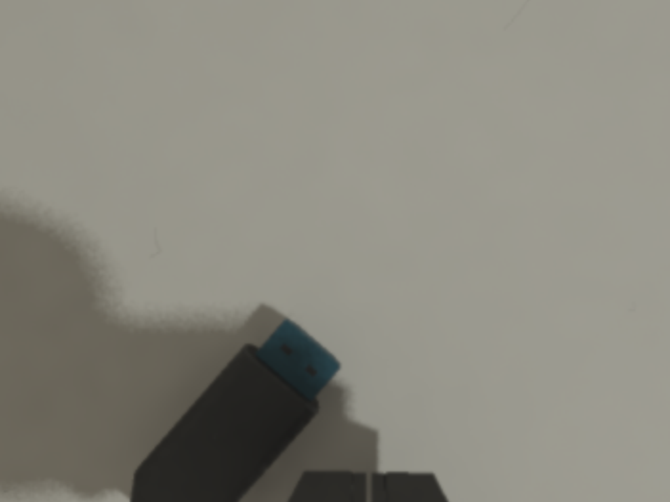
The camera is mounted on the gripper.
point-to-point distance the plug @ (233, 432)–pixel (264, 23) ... 0.077 metres
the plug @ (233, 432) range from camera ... 0.135 metres
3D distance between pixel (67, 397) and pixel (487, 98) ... 0.101 metres
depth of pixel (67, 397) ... 0.145 metres
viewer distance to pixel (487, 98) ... 0.139 metres
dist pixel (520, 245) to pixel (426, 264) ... 0.019 metres
